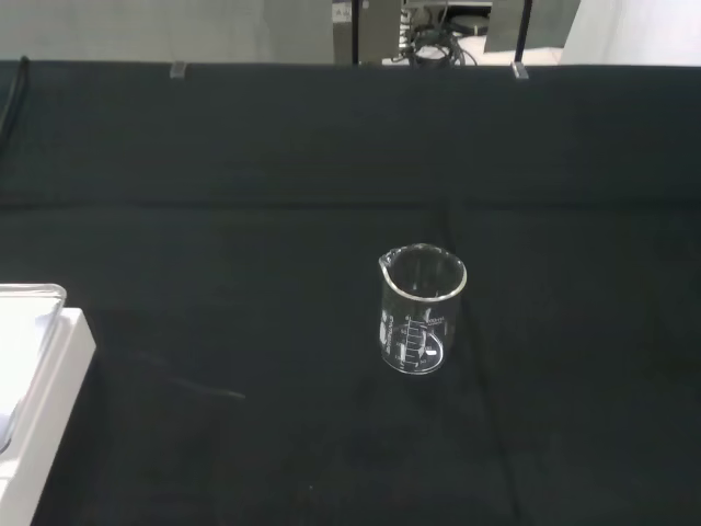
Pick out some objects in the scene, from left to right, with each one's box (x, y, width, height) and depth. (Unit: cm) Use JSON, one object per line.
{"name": "clear glass tray", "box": [0, 284, 66, 169], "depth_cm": 54.6}
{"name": "white box", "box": [0, 308, 95, 218], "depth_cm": 50.8}
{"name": "clear glass beaker", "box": [379, 243, 88, 132], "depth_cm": 57.6}

